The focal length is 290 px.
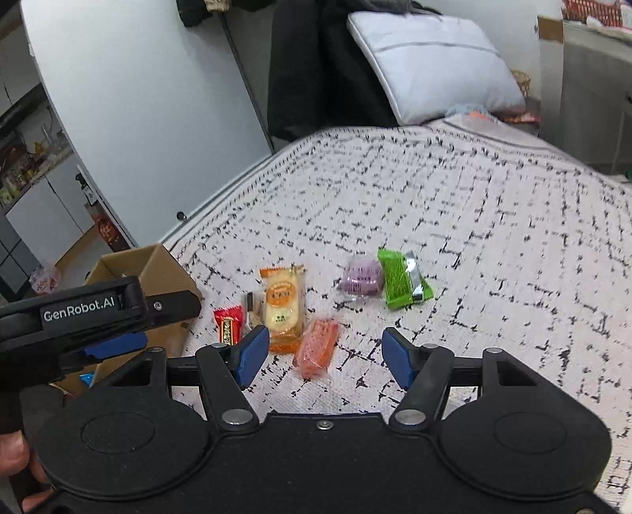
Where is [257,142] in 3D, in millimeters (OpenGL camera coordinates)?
(-375, 656, -1532)

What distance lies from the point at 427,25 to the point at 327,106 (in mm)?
303

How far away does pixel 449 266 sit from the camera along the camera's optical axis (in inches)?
10.51

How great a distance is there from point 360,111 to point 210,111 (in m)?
1.077

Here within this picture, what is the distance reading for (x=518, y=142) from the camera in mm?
361

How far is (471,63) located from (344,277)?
54.4cm

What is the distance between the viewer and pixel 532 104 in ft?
1.793

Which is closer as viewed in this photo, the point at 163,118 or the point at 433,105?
the point at 433,105

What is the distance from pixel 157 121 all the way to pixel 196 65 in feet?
1.104

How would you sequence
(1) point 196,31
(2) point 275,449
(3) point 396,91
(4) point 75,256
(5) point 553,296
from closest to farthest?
(2) point 275,449 < (5) point 553,296 < (3) point 396,91 < (1) point 196,31 < (4) point 75,256

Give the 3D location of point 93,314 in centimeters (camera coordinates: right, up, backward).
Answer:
(-9.6, -2.3, -9.3)

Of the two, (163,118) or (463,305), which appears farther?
(163,118)

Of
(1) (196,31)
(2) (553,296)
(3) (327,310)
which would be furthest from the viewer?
(1) (196,31)

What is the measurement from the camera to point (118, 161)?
3.302 ft

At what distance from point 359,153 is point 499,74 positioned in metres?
0.410

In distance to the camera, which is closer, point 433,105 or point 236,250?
point 236,250

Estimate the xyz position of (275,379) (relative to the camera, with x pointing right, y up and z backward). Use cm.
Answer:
(-4.3, -10.6, -24.4)

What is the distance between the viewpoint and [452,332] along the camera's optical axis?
217mm

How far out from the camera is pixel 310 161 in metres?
0.506

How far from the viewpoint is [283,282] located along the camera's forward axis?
29.3 cm

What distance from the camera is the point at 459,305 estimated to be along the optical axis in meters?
0.232

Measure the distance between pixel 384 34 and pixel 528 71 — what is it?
0.453 meters

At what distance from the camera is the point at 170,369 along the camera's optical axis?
0.078 meters
